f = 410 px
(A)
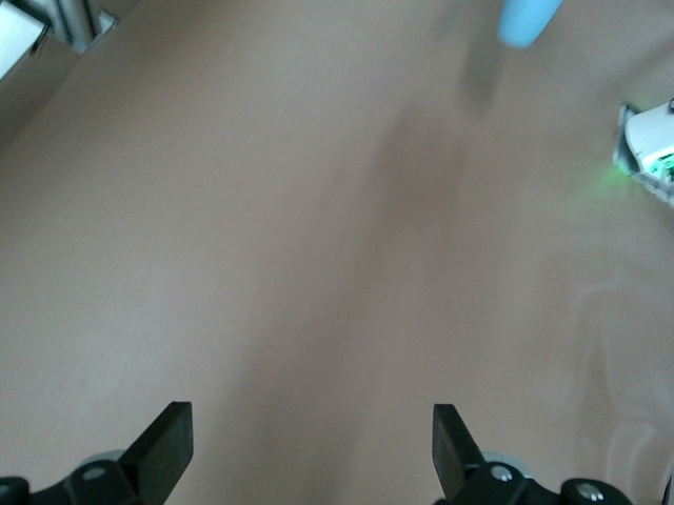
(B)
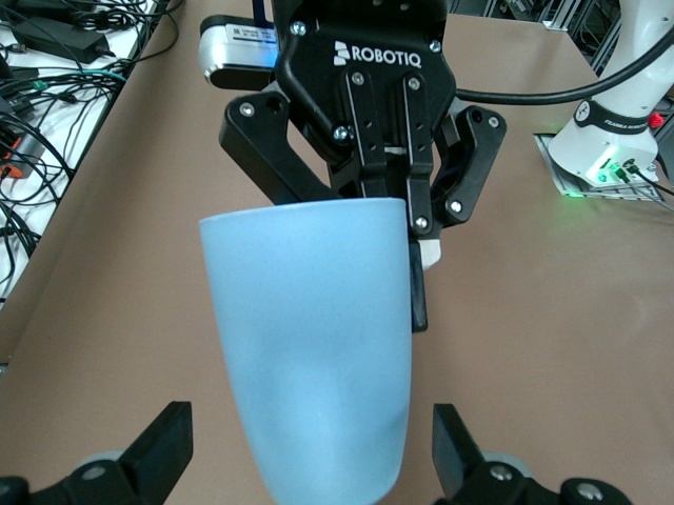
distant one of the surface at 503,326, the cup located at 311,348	The surface at 503,326.
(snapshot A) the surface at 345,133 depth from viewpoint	0.644 m.
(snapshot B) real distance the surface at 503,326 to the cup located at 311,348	0.566 m.
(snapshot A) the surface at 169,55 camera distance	0.570 m.
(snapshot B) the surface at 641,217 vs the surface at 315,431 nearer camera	The surface at 315,431.
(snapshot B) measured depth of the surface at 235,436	0.498 m.
